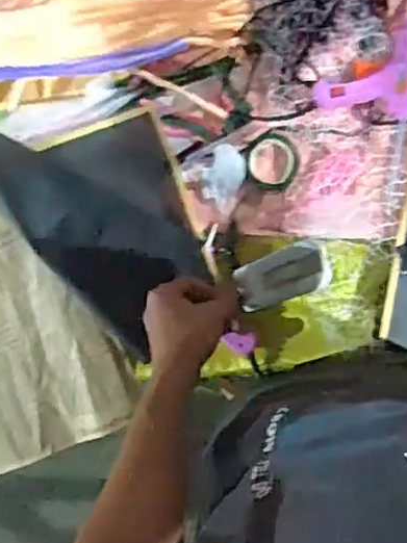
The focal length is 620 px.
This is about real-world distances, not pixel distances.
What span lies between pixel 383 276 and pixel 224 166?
0.209m

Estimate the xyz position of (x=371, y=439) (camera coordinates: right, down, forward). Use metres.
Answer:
(0.102, 0.102, 0.369)

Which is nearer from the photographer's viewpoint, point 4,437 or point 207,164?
point 207,164

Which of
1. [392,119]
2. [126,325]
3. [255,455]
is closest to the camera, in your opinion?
[255,455]

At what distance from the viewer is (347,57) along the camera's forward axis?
0.682 meters

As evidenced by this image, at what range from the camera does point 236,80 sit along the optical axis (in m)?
0.701

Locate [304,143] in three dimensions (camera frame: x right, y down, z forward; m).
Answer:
(0.110, -0.140, 0.682)

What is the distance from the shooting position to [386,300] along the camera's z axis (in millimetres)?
648

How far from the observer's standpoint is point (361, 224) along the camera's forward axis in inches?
25.89

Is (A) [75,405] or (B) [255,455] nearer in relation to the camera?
(B) [255,455]

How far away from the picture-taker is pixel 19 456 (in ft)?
2.551

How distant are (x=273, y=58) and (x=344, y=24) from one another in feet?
0.270

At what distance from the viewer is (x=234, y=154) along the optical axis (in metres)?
0.694

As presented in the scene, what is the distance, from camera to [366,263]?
66.3cm

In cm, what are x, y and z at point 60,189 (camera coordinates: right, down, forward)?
(-15.3, -8.8, 69.3)

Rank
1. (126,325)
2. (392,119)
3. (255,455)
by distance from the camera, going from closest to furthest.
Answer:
1. (255,455)
2. (392,119)
3. (126,325)

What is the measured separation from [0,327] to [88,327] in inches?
4.38

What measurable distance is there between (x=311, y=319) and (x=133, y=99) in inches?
12.68

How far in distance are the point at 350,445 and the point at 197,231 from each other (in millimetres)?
378

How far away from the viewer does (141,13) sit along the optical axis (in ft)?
2.375

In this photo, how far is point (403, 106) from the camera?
2.102ft

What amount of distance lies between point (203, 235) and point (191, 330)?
14.7cm

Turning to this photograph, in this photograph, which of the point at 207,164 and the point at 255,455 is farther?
the point at 207,164
